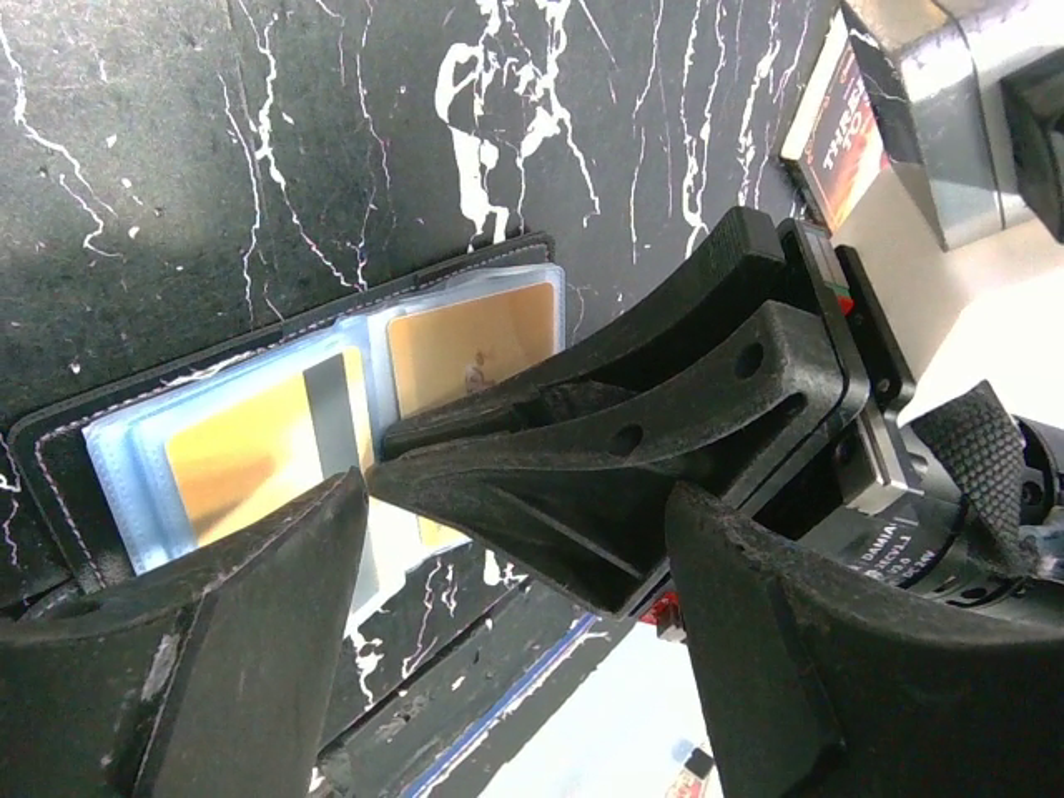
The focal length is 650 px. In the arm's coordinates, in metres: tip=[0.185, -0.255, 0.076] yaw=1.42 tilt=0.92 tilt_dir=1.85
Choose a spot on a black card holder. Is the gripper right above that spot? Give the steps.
Black card holder: at (45, 441)
Where the gripper would land: (346, 398)
Offset right in the image ≈ -0.069 m
Offset up in the image ≈ 0.020 m (measured in the arm's xy plane; from this camera angle, the point appears below the landing spot)
Image right, in the arm's axes = (cos(yaw), sin(yaw)) = (cos(1.42), sin(1.42)) = (0.150, 0.989)
Image up, in the arm's axes = (-sin(yaw), cos(yaw)) = (-0.989, 0.150)
Move = offset right × image right + offset up × image up = -0.069 × (0.150, 0.989) + 0.020 × (-0.989, 0.150) = (-0.030, -0.065) m
New position = tip + move = (0.185, -0.255) + (-0.030, -0.065) = (0.155, -0.320) m
Length of the move = √((-0.030)² + (-0.065)²) = 0.072 m
Lined up (within 0.02 m)? 0.072 ≥ 0.02, so no
